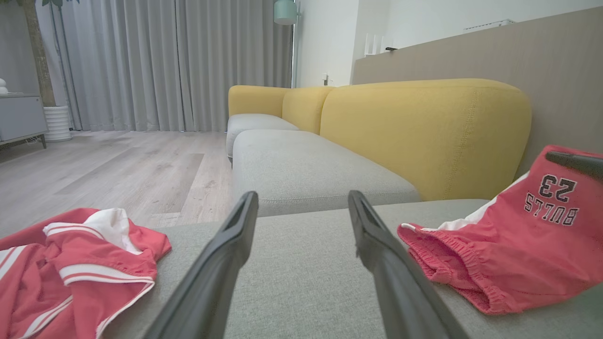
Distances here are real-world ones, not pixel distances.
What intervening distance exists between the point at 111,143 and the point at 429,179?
2.904 m

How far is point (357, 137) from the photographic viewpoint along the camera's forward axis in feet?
3.883

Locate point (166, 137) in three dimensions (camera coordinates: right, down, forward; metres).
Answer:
(-1.656, -0.515, 2.794)

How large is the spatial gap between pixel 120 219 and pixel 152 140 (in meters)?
2.726

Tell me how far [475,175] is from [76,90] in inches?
161.17

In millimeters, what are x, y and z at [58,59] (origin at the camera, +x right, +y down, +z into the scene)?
(-2935, -1456, 2601)

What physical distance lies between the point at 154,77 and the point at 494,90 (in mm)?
3584

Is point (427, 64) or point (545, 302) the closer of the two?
point (545, 302)

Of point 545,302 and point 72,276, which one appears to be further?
point 545,302

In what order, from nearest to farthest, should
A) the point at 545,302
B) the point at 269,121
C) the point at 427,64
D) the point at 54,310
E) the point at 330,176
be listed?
1. the point at 54,310
2. the point at 545,302
3. the point at 330,176
4. the point at 427,64
5. the point at 269,121

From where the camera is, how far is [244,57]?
10.582ft

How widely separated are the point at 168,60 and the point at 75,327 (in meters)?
3.619

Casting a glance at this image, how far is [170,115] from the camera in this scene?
3166mm

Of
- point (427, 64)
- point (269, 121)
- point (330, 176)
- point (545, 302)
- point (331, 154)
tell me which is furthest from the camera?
point (269, 121)

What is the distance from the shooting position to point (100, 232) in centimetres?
26.0

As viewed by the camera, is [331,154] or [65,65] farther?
[65,65]

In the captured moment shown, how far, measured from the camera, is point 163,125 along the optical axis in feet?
10.421

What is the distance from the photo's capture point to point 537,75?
70.7 centimetres

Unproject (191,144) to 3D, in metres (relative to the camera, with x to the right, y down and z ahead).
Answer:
(-1.222, -0.395, 2.552)

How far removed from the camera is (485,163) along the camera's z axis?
26.89 inches

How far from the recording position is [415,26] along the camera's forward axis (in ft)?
4.927

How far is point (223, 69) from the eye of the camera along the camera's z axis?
319.5 cm

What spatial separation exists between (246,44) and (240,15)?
36.1cm
